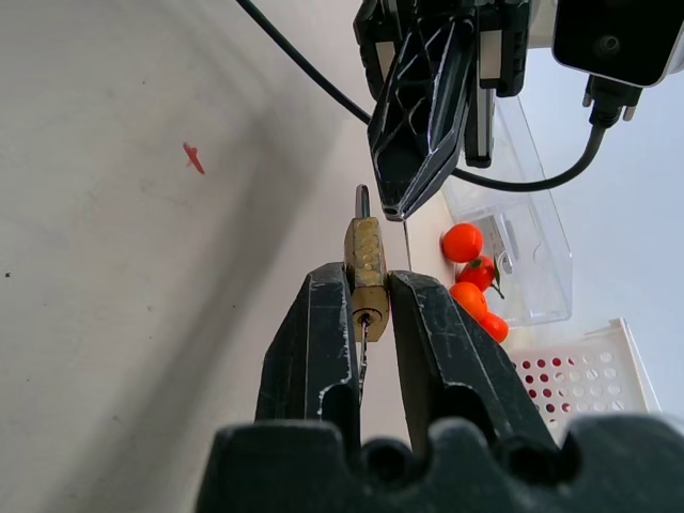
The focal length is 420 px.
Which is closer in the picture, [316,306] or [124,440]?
[316,306]

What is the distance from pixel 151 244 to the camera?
0.545 ft

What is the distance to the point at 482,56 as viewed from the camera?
0.484ft

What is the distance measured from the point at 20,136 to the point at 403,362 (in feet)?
0.469

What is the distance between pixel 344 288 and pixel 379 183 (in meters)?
0.047

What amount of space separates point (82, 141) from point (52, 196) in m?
0.026

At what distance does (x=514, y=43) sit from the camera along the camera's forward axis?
141 mm

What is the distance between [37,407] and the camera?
0.121 m

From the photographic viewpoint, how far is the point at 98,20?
17.4 centimetres

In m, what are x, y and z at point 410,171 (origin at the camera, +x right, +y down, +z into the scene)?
(0.020, -0.024, 0.120)

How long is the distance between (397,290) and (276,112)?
20.1cm

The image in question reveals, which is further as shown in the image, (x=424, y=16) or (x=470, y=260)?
(x=470, y=260)

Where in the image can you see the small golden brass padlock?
[366, 263]

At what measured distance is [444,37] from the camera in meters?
0.136

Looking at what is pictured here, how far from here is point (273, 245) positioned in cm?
22.7

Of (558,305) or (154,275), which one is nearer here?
(154,275)

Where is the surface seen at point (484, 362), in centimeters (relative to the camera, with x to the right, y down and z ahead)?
(2.3, 1.7, 6.5)

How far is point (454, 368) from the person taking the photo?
6.4 centimetres
